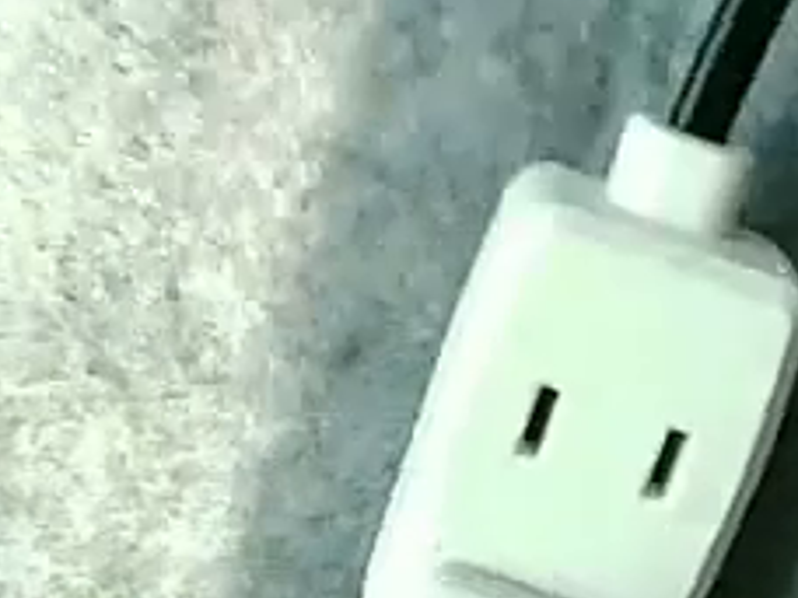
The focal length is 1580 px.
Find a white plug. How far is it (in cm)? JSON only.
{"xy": [621, 351], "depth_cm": 13.7}
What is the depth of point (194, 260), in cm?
16.6
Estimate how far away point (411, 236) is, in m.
0.16
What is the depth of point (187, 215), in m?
0.17
